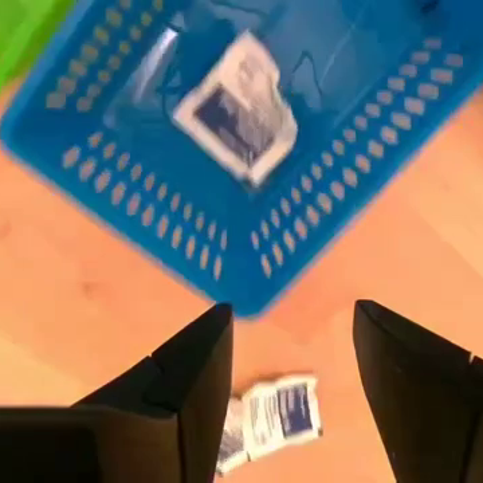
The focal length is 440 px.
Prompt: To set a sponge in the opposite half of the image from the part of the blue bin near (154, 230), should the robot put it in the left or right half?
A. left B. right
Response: B

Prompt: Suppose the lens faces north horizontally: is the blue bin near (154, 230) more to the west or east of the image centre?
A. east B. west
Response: B

